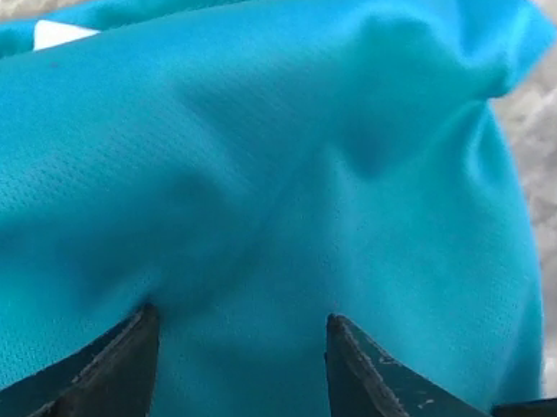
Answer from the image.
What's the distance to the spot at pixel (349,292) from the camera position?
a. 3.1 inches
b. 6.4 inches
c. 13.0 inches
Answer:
b.
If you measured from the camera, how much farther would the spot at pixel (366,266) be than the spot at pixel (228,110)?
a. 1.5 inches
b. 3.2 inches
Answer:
a.
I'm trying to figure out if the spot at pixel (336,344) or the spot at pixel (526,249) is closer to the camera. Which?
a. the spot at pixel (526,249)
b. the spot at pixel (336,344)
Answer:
b.
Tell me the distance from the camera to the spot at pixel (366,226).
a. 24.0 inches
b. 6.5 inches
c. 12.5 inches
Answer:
b.
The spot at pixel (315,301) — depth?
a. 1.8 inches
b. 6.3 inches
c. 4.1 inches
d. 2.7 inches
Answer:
b.
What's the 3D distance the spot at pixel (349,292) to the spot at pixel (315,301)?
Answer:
0.4 inches
